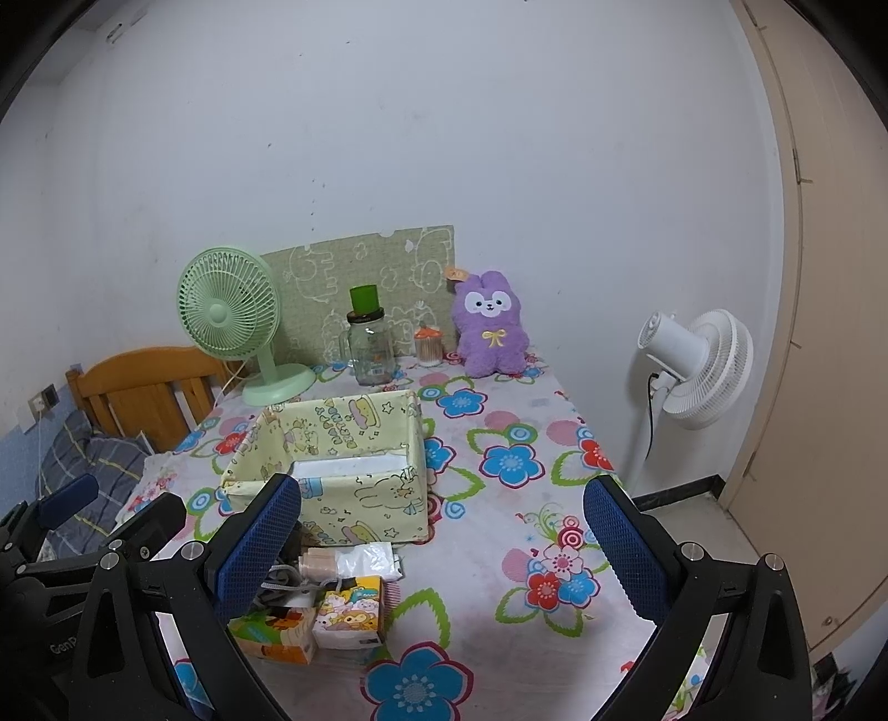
Measured side to side, is the purple plush bunny larger than 6 cm? (Y/N)
=> Y
Which of the white floor fan located at (x=704, y=359) or the green fan located at (x=229, y=304) is the shorter distance from the camera? Answer in a sentence.
=> That would be the green fan.
Quick one: the purple plush bunny or the fabric box located at (x=356, y=451), which is farther out from the camera? Tell me briefly.
=> Probably the purple plush bunny.
